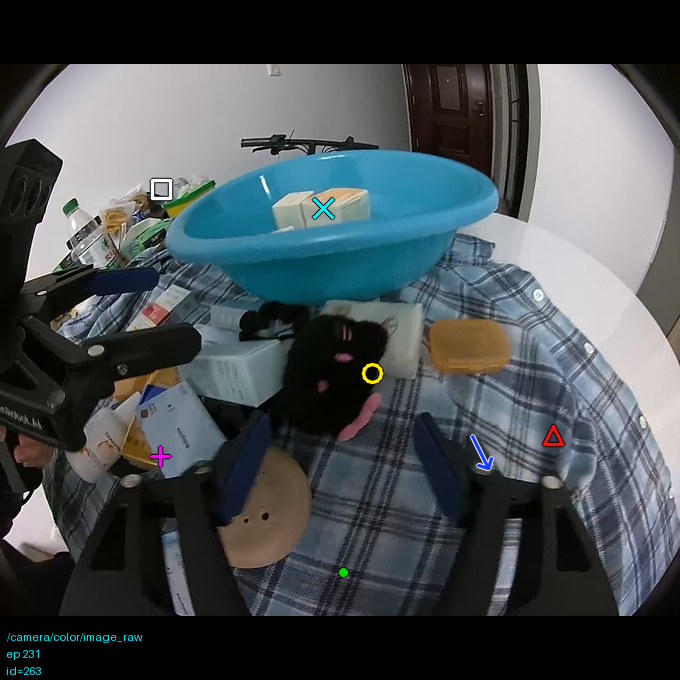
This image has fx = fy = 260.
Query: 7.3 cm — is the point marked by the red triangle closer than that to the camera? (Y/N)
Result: N
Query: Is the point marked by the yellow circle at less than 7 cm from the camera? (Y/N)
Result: N
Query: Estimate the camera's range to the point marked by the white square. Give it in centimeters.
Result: 60.8
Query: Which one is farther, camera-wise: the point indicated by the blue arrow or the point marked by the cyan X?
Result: point marked by the cyan X
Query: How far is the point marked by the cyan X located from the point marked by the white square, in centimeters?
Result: 77.0
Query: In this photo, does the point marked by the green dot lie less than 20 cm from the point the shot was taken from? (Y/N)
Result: Y
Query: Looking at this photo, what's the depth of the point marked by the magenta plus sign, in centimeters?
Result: 10.8
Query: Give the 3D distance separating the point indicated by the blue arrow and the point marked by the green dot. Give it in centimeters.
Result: 10.1
